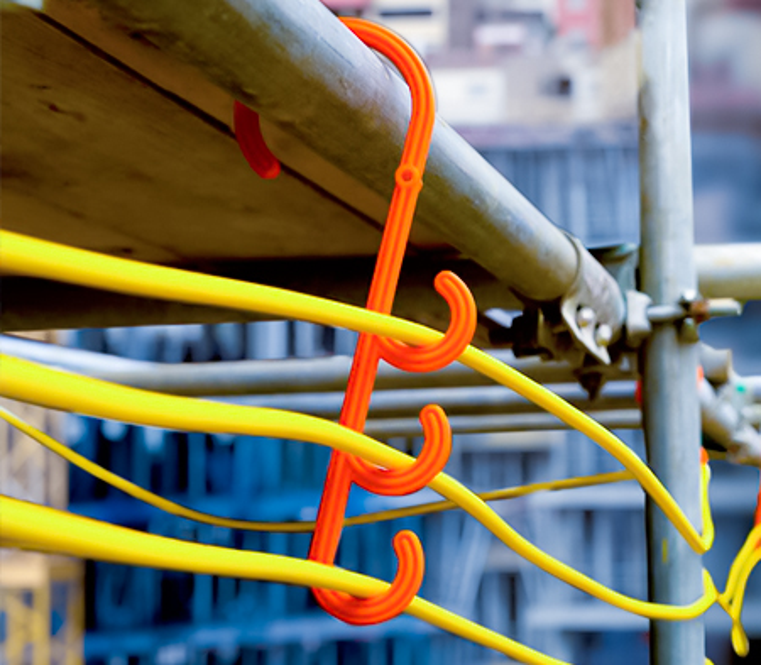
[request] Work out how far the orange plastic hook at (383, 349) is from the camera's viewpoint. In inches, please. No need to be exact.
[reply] 41in
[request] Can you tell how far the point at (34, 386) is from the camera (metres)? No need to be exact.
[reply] 0.83m
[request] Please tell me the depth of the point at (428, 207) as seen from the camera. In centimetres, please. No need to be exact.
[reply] 125cm
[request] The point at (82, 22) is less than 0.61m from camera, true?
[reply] no
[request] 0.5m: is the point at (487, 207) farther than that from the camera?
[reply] yes
